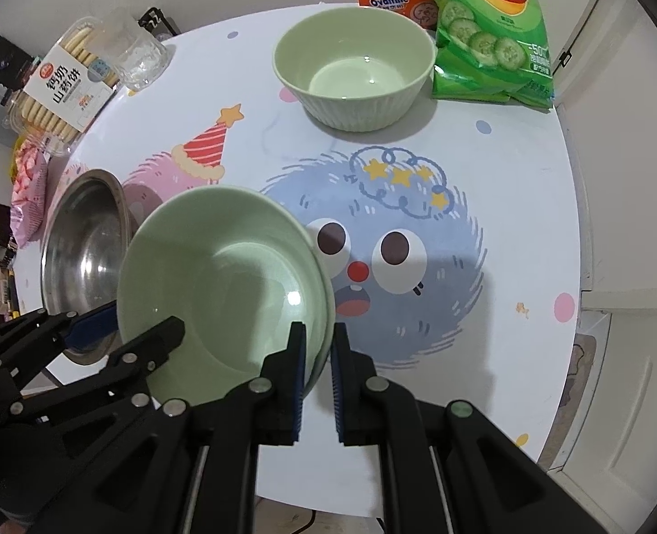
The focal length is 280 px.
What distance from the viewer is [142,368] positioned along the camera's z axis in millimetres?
102

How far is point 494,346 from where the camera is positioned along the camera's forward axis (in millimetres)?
174

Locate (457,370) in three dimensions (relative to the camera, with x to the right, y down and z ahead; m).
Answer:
(0.095, 0.076, 0.177)

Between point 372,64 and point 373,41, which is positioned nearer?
point 373,41

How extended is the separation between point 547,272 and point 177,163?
345 mm

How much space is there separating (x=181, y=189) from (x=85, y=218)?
133mm

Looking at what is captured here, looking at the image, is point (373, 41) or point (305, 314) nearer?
point (305, 314)

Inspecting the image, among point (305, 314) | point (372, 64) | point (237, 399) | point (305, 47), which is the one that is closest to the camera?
point (237, 399)

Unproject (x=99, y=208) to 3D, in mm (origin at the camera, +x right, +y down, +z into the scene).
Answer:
(-242, -61, 215)

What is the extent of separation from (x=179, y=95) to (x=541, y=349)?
43.9 cm

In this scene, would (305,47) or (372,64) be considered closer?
(305,47)

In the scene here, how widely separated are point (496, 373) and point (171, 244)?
24.1 cm

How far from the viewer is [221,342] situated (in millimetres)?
158

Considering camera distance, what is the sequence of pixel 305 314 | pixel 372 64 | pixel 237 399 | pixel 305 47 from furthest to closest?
pixel 372 64 > pixel 305 47 > pixel 305 314 > pixel 237 399

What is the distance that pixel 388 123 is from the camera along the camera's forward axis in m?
0.19

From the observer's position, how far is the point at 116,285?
22.3 cm

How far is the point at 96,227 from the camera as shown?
0.742ft

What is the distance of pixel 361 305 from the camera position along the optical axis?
0.629 feet

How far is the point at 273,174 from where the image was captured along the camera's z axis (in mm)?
211

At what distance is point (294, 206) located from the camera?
0.674 feet

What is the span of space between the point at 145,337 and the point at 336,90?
235 millimetres

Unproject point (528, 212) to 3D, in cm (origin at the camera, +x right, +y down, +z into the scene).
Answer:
(16.2, -4.3, 17.8)

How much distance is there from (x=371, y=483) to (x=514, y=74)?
1.167 feet
